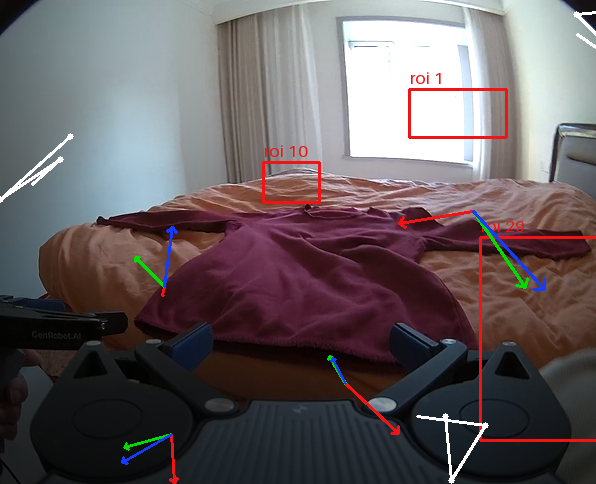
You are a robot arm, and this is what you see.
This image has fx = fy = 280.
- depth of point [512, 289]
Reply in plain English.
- 331mm from the camera.
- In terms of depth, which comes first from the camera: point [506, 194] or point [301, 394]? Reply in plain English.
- Point [301, 394] is nearer the lens.
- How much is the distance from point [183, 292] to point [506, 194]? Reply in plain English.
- Roughly 1004mm in a straight line.
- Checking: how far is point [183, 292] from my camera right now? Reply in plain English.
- About 322mm from the camera.
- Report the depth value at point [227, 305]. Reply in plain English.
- Roughly 297mm.
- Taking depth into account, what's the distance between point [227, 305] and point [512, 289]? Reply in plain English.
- About 405mm, straight-line.
